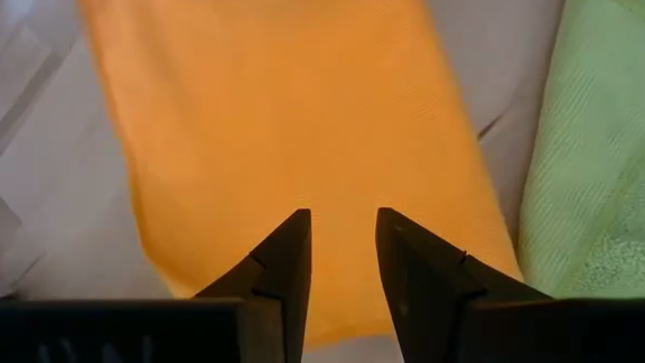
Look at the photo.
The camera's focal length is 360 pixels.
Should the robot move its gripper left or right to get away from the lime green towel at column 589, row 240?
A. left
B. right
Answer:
A. left
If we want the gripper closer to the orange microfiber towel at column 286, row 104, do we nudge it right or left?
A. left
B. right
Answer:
A. left
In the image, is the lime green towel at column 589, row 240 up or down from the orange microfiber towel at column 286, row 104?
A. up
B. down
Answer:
B. down
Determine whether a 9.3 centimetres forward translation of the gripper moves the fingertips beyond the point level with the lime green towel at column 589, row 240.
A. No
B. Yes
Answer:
B. Yes
